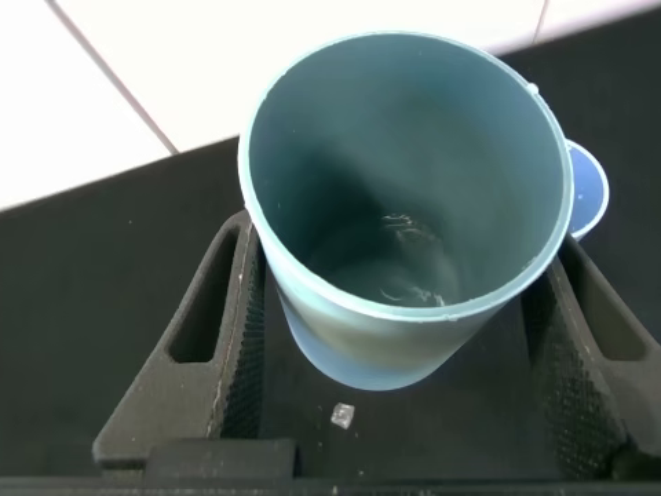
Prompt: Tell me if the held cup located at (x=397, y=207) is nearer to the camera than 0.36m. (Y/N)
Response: Y

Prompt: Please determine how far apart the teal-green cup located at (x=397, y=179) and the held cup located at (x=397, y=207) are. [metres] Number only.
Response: 0.014

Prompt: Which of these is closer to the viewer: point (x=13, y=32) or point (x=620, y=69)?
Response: point (x=13, y=32)

